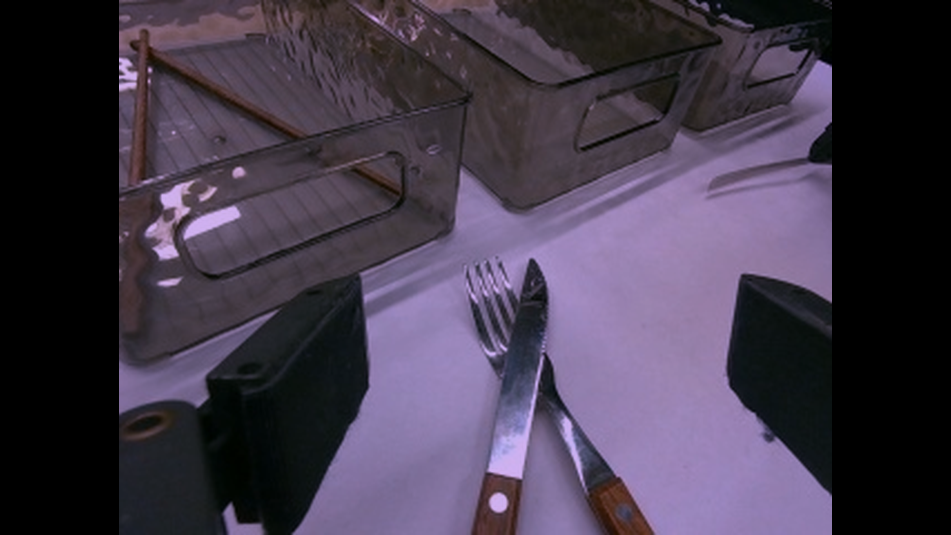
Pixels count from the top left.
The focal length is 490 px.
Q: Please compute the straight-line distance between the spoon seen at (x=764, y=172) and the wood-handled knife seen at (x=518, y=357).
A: 25 centimeters.
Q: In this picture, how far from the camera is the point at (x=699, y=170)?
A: 32 centimeters.
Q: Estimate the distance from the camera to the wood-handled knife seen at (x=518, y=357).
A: 20 centimeters.
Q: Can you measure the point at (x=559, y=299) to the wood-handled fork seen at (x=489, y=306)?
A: 3 centimeters.
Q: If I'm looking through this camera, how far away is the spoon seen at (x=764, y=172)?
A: 33 centimeters.
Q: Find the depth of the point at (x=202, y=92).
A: 32 centimeters.
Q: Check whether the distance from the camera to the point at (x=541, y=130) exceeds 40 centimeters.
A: Nope.
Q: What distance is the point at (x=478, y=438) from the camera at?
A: 18 centimeters.
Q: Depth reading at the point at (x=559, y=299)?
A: 23 centimeters.
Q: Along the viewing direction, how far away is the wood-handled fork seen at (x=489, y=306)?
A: 22 centimeters.
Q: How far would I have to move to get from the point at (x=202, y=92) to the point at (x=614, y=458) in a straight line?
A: 32 centimeters.
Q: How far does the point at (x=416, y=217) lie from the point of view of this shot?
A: 23 centimeters.
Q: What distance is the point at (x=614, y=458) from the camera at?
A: 18 centimeters.
